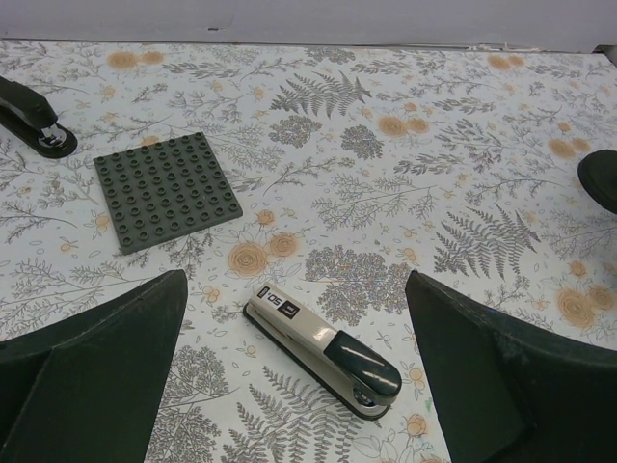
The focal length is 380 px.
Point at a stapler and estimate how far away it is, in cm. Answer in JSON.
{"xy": [357, 375], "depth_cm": 29.0}
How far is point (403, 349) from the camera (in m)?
0.365
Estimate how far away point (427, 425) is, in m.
0.332
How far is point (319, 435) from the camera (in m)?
0.316
